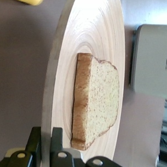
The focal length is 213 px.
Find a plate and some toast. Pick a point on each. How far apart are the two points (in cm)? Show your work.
Plate: at (93, 16), depth ≈ 26.2 cm
Toast: at (99, 97), depth ≈ 27.8 cm
Offset in the image plane ≈ 10.3 cm
Depth offset = 27.8 - 26.2 = 1.6 cm
Total distance = sqrt(offset in the image plane^2 + depth offset^2) = sqrt(10.3^2 + 1.6^2) = 10.4 cm
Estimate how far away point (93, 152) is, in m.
0.292
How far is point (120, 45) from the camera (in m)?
0.341
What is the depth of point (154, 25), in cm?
67.0
